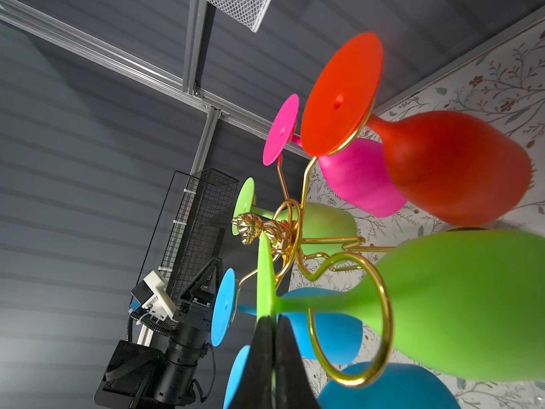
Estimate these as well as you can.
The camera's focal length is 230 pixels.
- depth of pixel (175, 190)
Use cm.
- 69.0 cm
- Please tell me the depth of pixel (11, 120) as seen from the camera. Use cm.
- 55.6 cm
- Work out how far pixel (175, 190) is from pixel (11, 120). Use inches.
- 15.6 in
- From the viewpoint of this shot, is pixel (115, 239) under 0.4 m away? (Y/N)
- N
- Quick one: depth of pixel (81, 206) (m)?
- 0.595 m
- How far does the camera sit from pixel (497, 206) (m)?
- 0.180 m
